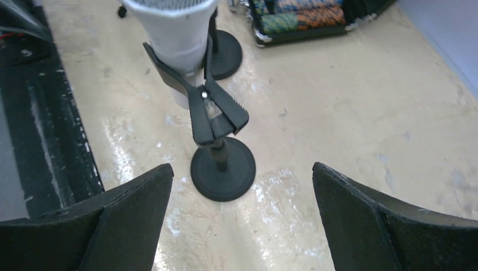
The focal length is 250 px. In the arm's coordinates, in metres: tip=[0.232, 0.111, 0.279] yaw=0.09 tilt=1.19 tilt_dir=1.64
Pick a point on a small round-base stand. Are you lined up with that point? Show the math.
Small round-base stand: at (223, 184)
Going straight down, the gripper lands at: (235, 216)
Offset right in the image ~ -0.020 m
Offset up in the image ~ 0.047 m
Image right, in the arm's axes = (cos(yaw), sin(yaw)) = (cos(0.09), sin(0.09)) = (0.996, 0.090)
Image up, in the arm's axes = (-sin(yaw), cos(yaw)) = (-0.090, 0.996)
Move = offset right * image right + offset up * image up = -0.020 * (0.996, 0.090) + 0.047 * (-0.090, 0.996) = (-0.024, 0.045) m
Goal = tip + move = (0.232, 0.111) + (-0.024, 0.045) = (0.208, 0.156) m
Length of the move = sqrt((-0.024)**2 + 0.045**2) = 0.051 m
Lined up (within 0.02 m)? 0.051 >= 0.02, so no
